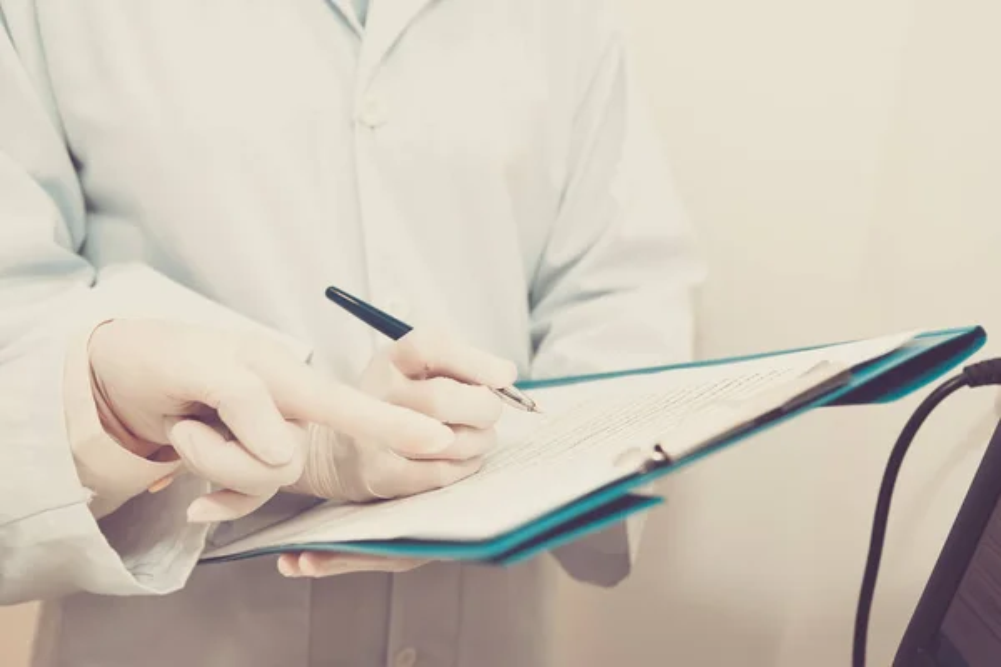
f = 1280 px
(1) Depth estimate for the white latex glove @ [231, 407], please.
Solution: 57.6 cm.
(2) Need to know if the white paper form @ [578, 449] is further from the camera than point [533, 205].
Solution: No.
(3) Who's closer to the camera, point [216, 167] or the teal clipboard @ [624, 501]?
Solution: The teal clipboard @ [624, 501].
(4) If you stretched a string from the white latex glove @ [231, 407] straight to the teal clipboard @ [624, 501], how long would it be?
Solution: 19.6 cm.
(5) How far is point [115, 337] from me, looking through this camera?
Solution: 61.0 cm.
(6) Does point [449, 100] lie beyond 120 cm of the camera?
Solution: No.
